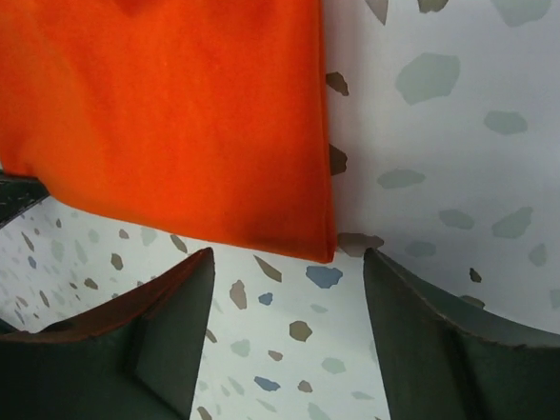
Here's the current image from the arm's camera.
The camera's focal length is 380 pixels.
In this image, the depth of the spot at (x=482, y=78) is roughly 10.8 centimeters.
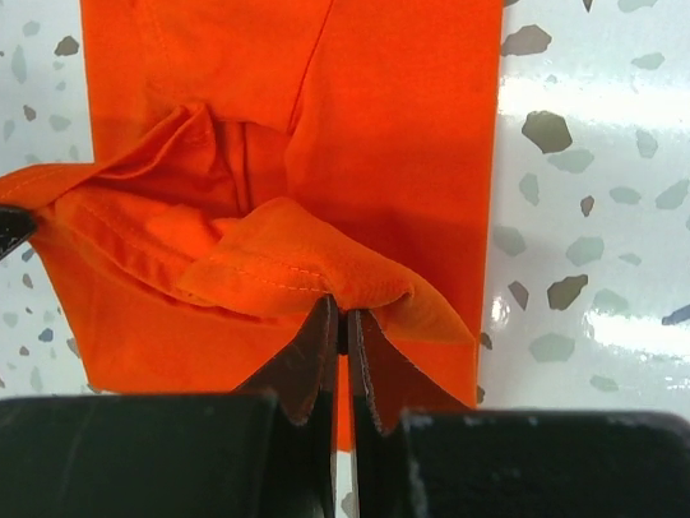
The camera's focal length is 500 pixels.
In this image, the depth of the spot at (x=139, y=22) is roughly 25.6 centimeters.
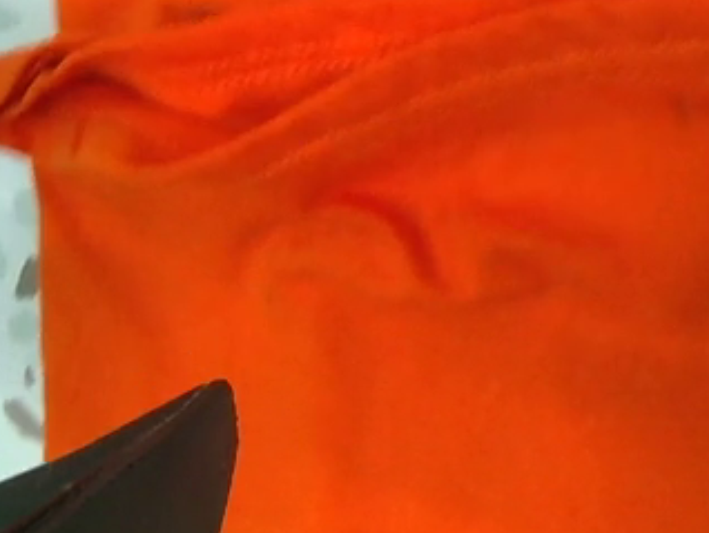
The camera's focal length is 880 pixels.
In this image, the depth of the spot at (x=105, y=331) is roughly 29.8 centimeters.
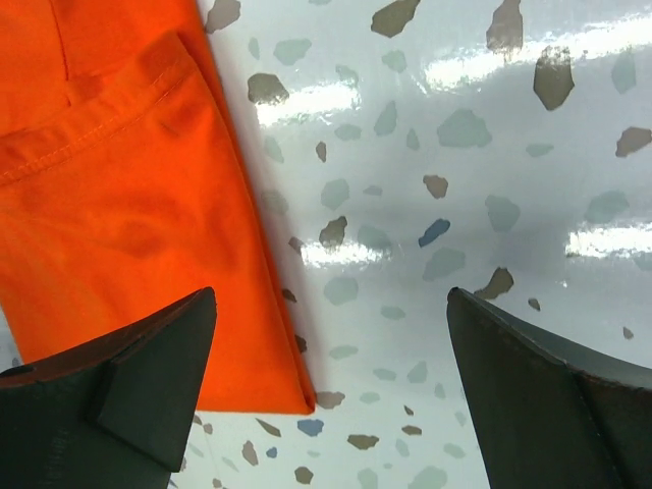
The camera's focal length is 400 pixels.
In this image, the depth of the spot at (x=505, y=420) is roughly 10.0 centimeters.
